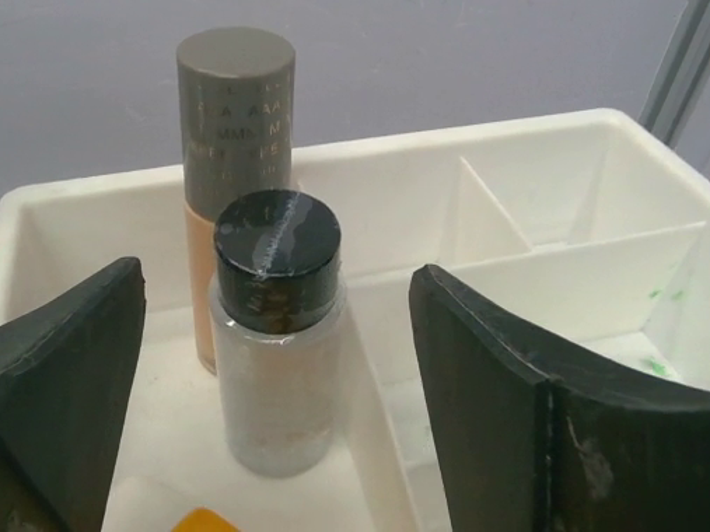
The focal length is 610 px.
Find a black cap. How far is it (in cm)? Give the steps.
Position in the image: (275, 237)
Edges: (272, 191), (287, 331)
Span in pixels = √((287 - 272)² + (331 - 191)²) = 141 px
True span ≈ 3.3 cm
Depth = focal length × true span / span in pixels = 610 × 3.3 / 141 = 14.3 cm
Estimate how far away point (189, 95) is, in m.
0.147
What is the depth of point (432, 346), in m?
0.128
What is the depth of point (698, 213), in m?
0.199
